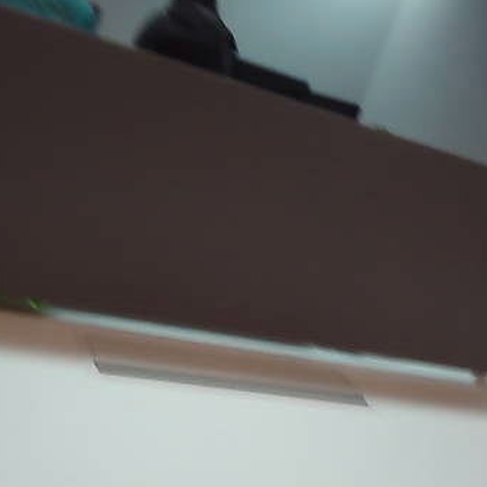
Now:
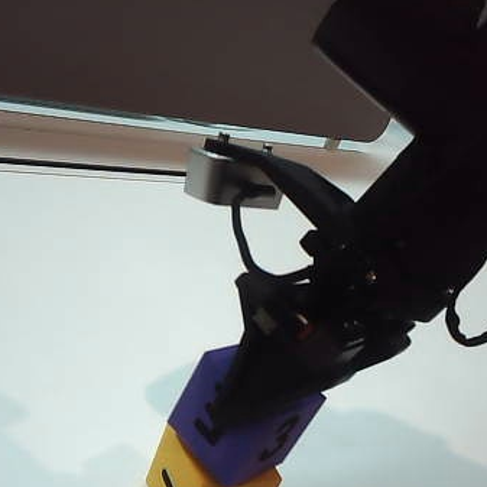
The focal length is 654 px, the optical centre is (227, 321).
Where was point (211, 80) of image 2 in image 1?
[365, 317]
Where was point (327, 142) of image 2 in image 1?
[475, 376]
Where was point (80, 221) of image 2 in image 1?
[241, 435]
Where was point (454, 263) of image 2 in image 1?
moved
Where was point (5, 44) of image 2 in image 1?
[194, 287]
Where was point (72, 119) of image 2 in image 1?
[241, 346]
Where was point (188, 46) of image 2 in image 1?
[346, 290]
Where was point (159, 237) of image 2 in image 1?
[312, 455]
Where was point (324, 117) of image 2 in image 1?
[475, 354]
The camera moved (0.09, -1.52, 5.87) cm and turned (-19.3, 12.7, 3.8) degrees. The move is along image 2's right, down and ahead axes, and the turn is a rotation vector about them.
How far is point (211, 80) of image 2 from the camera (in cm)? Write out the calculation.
Match in image 1: (365, 317)
Lens distortion: small
Without the rotation = (365, 317) rotated by (19.3, -12.7, -3.8) degrees = (213, 85)
Parallax in y = 85 - 80 = 5 px, too small to triangulate
Depth ≈ 87.6 cm
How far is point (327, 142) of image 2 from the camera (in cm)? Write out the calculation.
Match in image 1: (475, 376)
Lens distortion: small
Without the rotation = (475, 376) rotated by (19.3, -12.7, -3.8) degrees = (319, 143)
Parallax in x = 319 - 327 = -8 px, too small to triangulate
Depth ≈ 109.6 cm
